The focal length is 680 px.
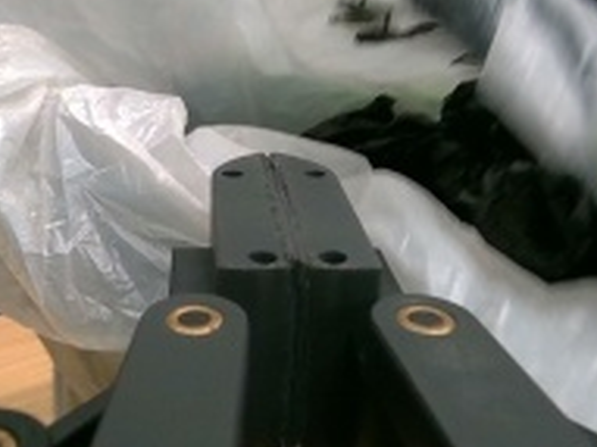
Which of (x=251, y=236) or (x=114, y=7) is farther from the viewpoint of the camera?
(x=114, y=7)

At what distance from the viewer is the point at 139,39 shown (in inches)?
7.19

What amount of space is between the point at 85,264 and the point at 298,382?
0.065 metres

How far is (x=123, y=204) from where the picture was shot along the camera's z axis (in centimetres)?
13.3

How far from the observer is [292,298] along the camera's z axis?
0.282ft

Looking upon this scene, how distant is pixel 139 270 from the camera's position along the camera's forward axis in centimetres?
13.3

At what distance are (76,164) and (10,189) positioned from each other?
0.016 metres

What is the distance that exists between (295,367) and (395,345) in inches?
0.72

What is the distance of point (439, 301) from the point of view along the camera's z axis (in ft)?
0.266

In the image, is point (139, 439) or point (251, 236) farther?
point (251, 236)

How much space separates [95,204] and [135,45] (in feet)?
0.222

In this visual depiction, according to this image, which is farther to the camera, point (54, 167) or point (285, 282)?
point (54, 167)

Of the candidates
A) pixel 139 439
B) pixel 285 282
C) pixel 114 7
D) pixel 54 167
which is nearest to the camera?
pixel 139 439

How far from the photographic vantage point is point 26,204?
0.442 ft

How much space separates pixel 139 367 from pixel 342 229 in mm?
38

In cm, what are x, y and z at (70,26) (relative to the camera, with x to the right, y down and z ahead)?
(-6.3, -5.5, 17.9)

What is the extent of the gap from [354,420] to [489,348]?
22 millimetres

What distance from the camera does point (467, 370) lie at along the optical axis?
0.069 m

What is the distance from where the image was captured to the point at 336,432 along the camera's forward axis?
0.087 m

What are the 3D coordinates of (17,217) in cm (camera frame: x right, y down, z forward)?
(-5.8, -0.1, 13.4)

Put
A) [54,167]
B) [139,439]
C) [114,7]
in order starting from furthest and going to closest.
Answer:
[114,7]
[54,167]
[139,439]

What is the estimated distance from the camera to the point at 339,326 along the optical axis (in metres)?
0.085

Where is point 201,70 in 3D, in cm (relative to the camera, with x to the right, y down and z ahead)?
(-2.7, -4.3, 18.7)
